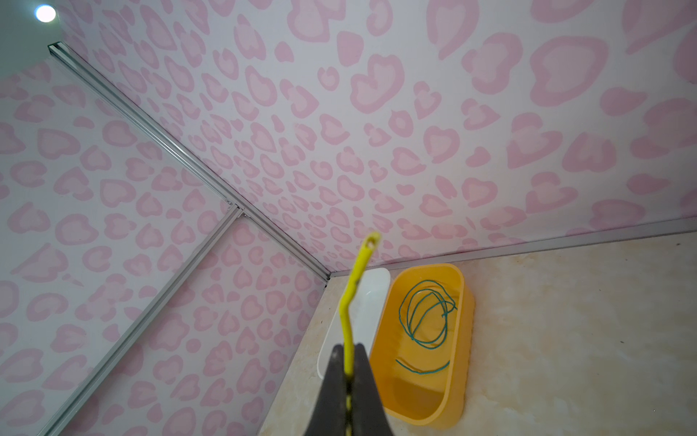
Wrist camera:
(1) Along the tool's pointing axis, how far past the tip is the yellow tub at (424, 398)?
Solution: about 6.7 inches
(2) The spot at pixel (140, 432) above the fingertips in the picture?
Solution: no
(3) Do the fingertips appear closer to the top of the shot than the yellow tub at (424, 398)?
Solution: yes
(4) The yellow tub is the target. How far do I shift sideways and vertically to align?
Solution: 5.2 inches to the right, 13.2 inches down
